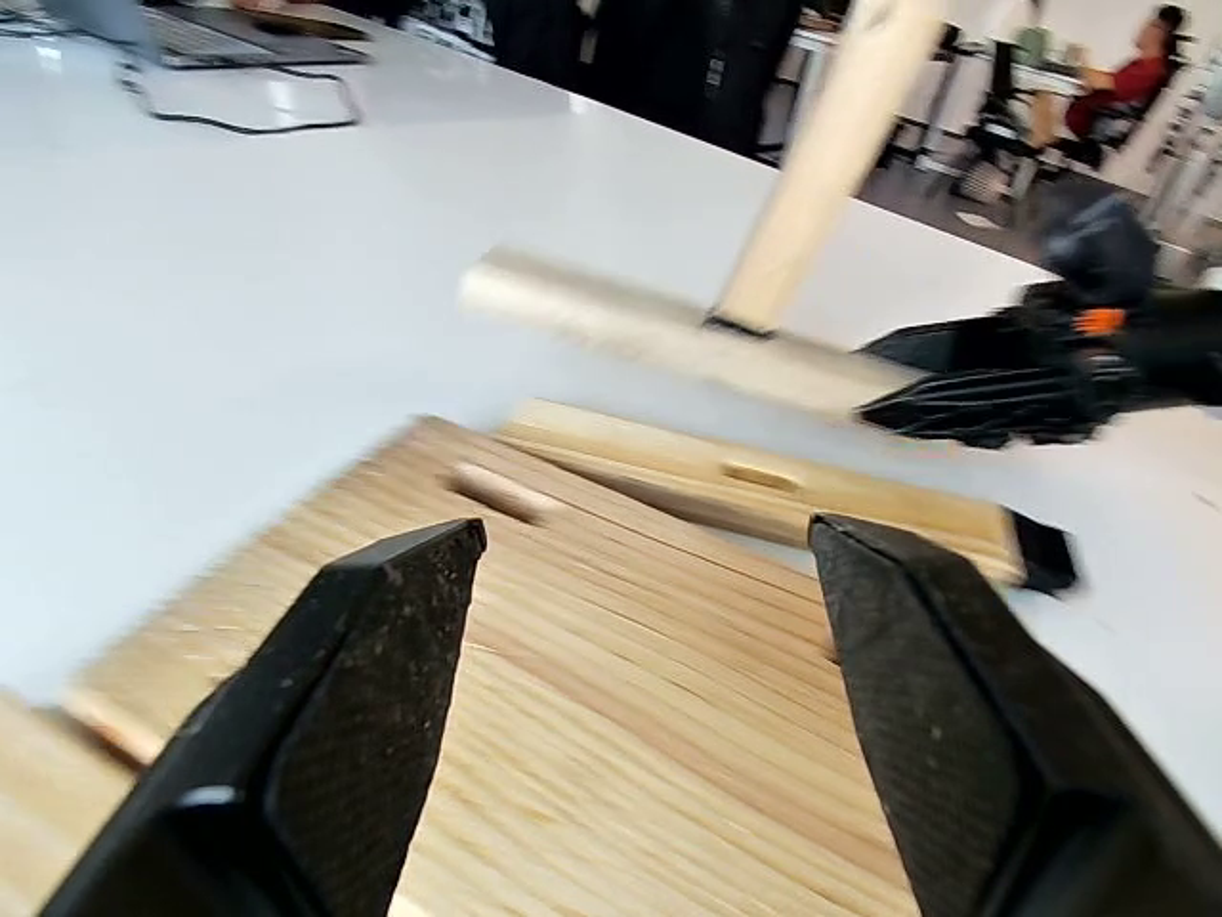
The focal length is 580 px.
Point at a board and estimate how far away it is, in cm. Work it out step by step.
Location: (715, 482)
Edges: (501, 433), (1018, 554)
Size in the image = √((1018 - 501)² + (554 - 433)²) = 531 px
Actual size ≈ 21.0 cm
Distance = focal length · actual size / size in the image = 580 · 21.0 / 531 = 22.9 cm
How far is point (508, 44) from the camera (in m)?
0.859
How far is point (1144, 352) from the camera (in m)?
0.212
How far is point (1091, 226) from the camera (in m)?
0.197
